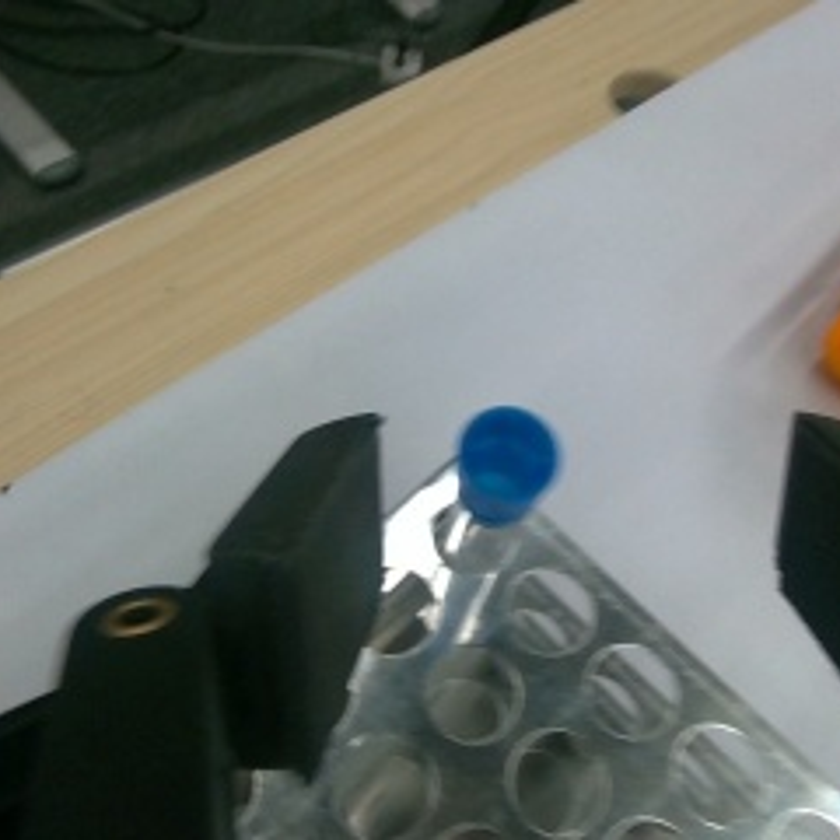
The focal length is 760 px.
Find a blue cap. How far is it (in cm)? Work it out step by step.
Position in the image: (505, 446)
Endpoints: (509, 407), (509, 523)
Apparent size = 523 − 407 = 116 px
Real size ≈ 1.9 cm
Distance = focal length × real size / apparent size = 760 × 1.9 / 116 = 12.4 cm
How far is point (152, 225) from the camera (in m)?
0.319
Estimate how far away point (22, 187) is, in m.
1.148
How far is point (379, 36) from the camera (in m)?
1.434
